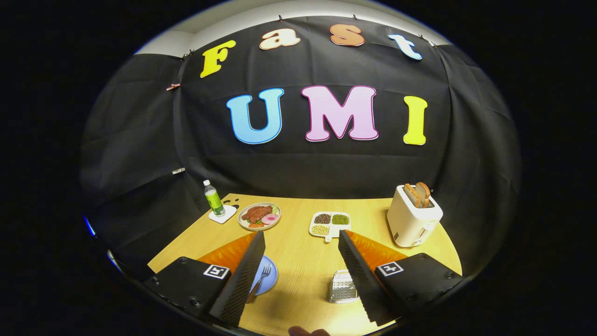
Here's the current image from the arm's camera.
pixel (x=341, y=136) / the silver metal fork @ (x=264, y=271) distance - 70.4 centimeters
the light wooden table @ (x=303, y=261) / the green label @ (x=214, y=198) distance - 52.8 centimeters
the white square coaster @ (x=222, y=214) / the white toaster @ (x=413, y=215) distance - 81.3 centimeters
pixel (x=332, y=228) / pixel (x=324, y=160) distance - 38.1 centimeters
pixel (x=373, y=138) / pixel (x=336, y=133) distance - 18.5 centimeters
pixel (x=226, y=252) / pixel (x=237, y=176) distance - 88.1 centimeters
